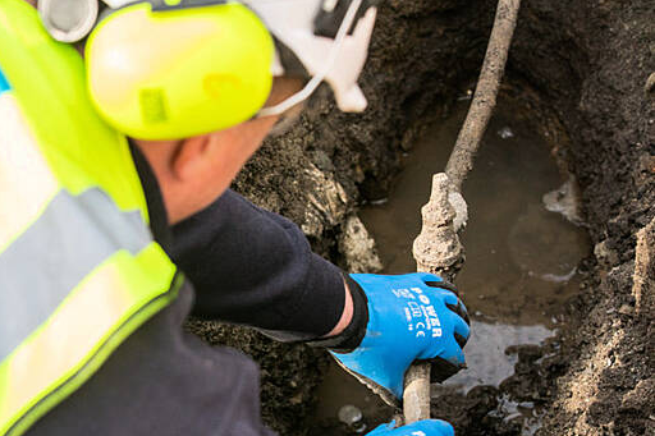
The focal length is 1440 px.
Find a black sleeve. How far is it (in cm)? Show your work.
Location: (257, 270)
Edges: (177, 224), (339, 317)
Size in pixels = √((339 − 177)² + (317 − 224)²) = 187 px
True size ≈ 19.5 cm
Distance = focal length × true size ÷ size in pixels = 1440 × 19.5 ÷ 187 = 150.2 cm
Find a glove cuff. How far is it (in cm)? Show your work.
Location: (353, 326)
Edges: (338, 352), (361, 285)
Size in pixels = √((361 − 338)² + (352 − 285)²) = 71 px
True size ≈ 7.9 cm
Distance = focal length × true size ÷ size in pixels = 1440 × 7.9 ÷ 71 = 160.2 cm
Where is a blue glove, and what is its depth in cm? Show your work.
Location: (404, 329)
Edges: (340, 363), (459, 301)
Size in pixels = √((459 − 340)² + (363 − 301)²) = 134 px
True size ≈ 15.4 cm
Distance = focal length × true size ÷ size in pixels = 1440 × 15.4 ÷ 134 = 165.5 cm
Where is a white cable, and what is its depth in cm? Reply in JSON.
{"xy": [320, 73], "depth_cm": 115.7}
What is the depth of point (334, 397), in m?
1.913
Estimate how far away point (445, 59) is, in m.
2.137
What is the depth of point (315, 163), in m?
1.913
